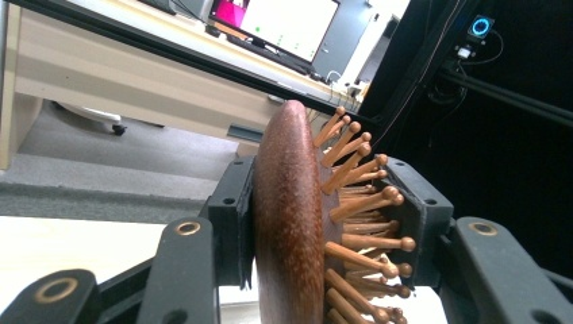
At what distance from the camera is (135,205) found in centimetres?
122.1

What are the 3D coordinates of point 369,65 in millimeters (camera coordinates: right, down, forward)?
(1315, -1545, 4661)

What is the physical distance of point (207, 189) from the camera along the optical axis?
1543 millimetres

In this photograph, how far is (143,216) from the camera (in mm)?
1189

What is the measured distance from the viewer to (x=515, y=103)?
100.8 centimetres

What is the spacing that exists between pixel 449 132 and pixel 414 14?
522 millimetres

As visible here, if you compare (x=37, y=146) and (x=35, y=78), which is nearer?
(x=35, y=78)

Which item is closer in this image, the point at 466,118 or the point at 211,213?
the point at 211,213

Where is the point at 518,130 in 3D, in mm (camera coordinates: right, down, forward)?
(837, -116, 1053)

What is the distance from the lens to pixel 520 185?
1.04m

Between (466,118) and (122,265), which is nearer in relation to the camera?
(122,265)

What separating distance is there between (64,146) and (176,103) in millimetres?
592

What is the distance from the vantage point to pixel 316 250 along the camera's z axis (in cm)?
6.9

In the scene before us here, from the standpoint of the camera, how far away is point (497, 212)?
3.593ft

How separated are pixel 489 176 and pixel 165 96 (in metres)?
1.33

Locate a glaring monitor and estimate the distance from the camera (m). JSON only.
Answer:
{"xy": [284, 23], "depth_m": 1.531}

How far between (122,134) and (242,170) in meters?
1.79

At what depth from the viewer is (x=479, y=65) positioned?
119.9 cm
